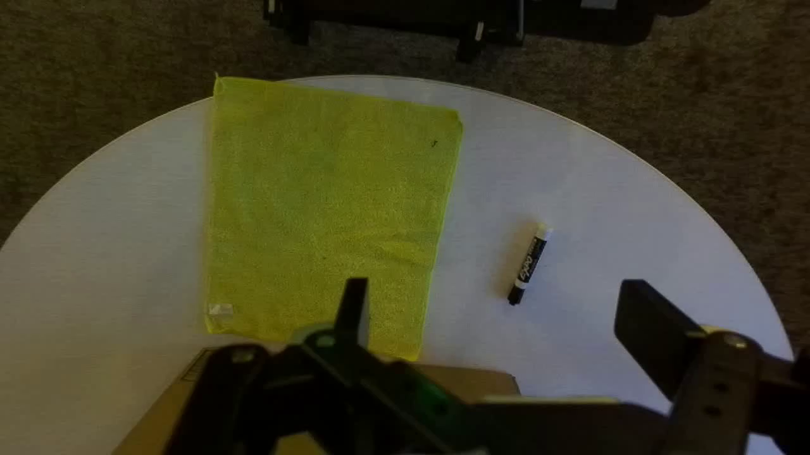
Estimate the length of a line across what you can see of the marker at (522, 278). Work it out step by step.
Real size ≈ 11.8 cm
Edges: (511, 305), (544, 229)
Size in the image = √((544 − 511)² + (305 − 229)²) = 83 px
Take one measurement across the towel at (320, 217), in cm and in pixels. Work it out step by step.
Real size ≈ 32.1 cm
Edges: (208, 201), (439, 235)
Size in the image = √((439 − 208)² + (235 − 201)²) = 233 px
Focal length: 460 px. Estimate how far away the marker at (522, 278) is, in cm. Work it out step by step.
Depth = focal length × real size ÷ size in the image = 460 × 11.8 ÷ 83 = 65.4 cm
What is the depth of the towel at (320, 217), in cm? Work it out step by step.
Depth = focal length × real size ÷ size in the image = 460 × 32.1 ÷ 233 = 63.4 cm
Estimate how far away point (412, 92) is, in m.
0.580
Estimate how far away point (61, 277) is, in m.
0.677
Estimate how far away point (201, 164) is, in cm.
62.2
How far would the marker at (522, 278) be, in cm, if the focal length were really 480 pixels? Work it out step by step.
Depth = focal length × real size ÷ size in the image = 480 × 11.8 ÷ 83 = 68.2 cm
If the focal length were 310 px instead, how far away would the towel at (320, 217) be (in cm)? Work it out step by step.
Depth = focal length × real size ÷ size in the image = 310 × 32.1 ÷ 233 = 42.7 cm
